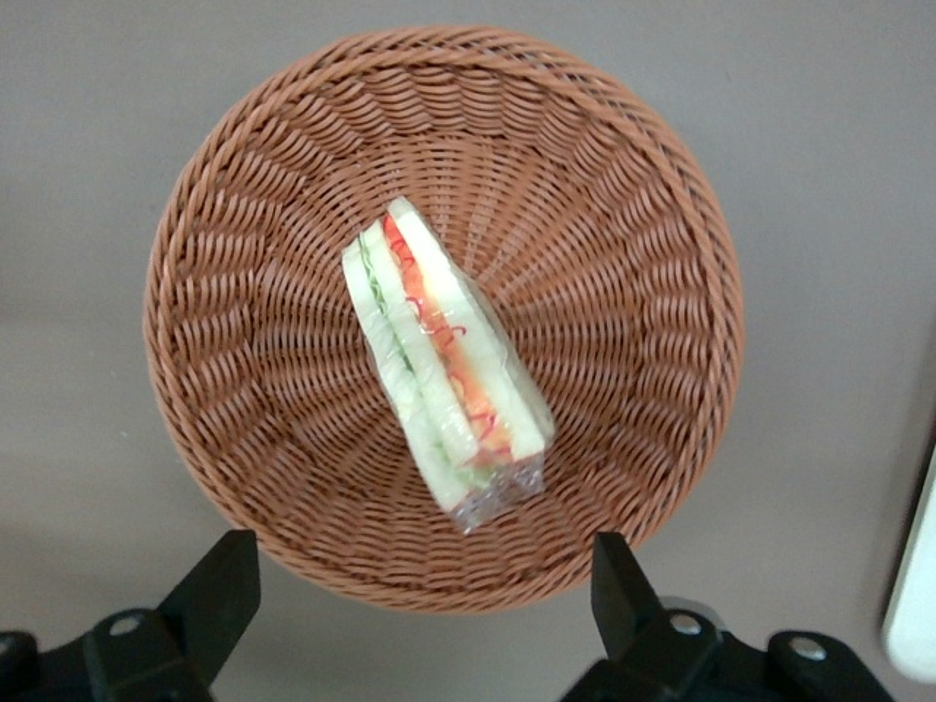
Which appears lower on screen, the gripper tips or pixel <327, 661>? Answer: pixel <327, 661>
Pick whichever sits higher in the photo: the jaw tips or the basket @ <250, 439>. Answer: the basket @ <250, 439>
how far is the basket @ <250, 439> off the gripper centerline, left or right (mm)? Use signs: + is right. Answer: -111
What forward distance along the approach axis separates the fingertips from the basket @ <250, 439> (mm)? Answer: 153
